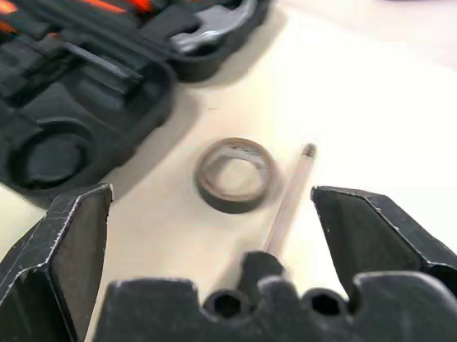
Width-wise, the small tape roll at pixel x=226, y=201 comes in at 1.9 inches.
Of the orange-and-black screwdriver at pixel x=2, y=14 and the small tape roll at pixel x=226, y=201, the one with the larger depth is the orange-and-black screwdriver.
